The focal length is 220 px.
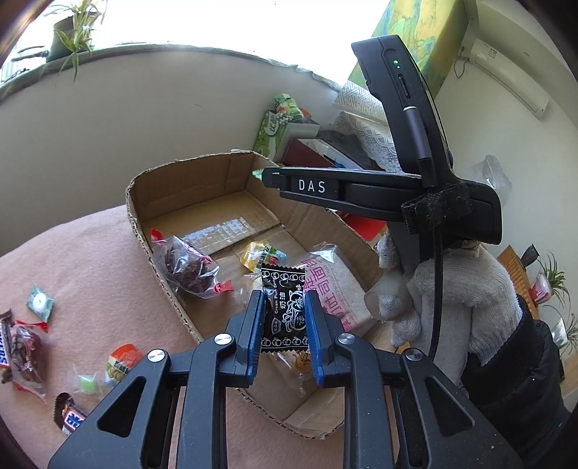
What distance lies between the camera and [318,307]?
0.104m

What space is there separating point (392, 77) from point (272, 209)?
0.728ft

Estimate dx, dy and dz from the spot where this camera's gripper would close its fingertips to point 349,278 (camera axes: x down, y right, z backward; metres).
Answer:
(0.002, 0.062, -0.072)

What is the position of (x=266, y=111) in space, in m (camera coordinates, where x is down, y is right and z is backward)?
(-0.464, -0.066, -0.707)

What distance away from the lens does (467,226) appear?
0.240 feet

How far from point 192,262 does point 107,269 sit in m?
0.101

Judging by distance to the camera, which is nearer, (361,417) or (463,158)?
(361,417)

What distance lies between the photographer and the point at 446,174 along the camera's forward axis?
0.242 ft

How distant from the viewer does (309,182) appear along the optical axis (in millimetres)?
109

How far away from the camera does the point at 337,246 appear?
219 mm

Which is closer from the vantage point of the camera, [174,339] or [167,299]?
[174,339]

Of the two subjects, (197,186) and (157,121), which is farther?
(157,121)

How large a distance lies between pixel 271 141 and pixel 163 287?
28.65 inches

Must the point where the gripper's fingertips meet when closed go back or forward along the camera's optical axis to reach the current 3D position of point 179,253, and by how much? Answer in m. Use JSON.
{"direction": "forward", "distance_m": 0.034}

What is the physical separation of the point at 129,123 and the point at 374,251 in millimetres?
628

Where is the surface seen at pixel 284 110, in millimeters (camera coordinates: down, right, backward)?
(-442, -2, -665)

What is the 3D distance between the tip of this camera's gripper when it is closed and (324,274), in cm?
6.6

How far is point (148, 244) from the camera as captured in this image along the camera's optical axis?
0.198 meters

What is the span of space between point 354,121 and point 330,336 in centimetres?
110.6

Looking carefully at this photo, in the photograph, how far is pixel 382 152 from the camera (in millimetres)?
904

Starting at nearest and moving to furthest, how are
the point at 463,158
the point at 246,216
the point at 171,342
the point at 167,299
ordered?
the point at 171,342 < the point at 167,299 < the point at 246,216 < the point at 463,158

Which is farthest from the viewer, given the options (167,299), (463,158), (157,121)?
(463,158)

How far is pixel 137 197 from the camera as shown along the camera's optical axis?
184mm

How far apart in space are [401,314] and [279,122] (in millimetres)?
724

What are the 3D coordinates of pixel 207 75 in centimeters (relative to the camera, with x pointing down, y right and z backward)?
(-46.1, -21.5, -47.0)

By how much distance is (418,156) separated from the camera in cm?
7.5

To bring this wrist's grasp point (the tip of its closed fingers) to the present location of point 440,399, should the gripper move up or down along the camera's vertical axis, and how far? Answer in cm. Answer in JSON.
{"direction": "down", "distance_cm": 1.8}
